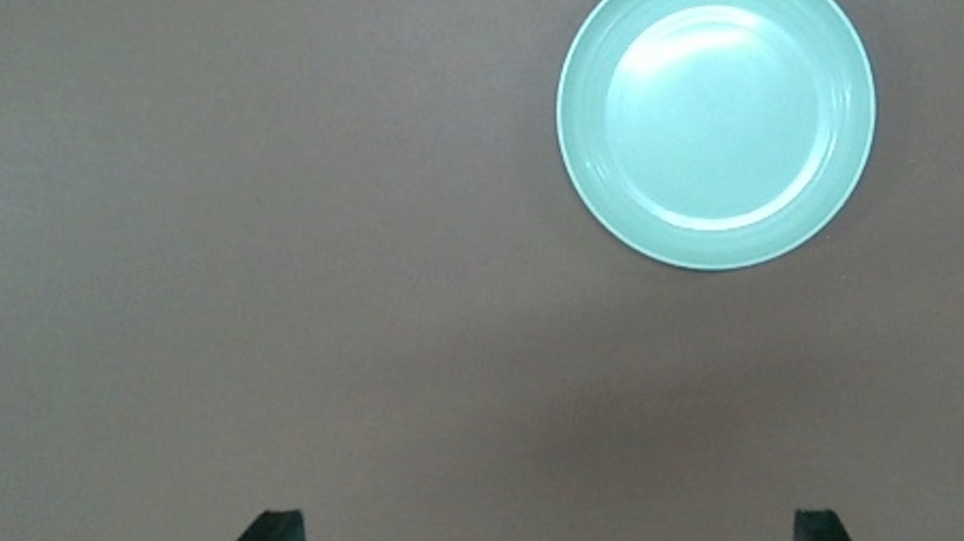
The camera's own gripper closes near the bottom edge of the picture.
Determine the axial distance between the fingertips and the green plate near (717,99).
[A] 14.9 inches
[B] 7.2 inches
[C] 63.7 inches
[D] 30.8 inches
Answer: [A] 14.9 inches
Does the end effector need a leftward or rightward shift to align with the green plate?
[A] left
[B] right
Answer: [B] right
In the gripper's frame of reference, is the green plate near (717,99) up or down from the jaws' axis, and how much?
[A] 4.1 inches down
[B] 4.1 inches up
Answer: [B] 4.1 inches up
